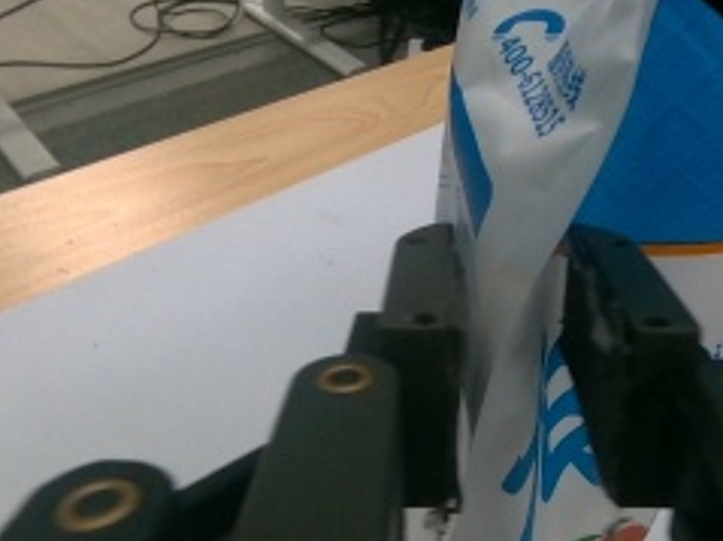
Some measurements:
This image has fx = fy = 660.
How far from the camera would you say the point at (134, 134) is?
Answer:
1.526 meters
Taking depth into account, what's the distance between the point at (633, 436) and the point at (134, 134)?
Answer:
1.568 meters
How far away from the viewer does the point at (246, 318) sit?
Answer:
0.270 meters
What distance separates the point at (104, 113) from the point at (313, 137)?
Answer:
1.324 meters
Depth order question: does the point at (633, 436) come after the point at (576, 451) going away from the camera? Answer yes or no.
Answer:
No
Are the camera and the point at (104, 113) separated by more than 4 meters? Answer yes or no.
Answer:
No
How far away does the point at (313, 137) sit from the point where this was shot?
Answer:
0.401 meters
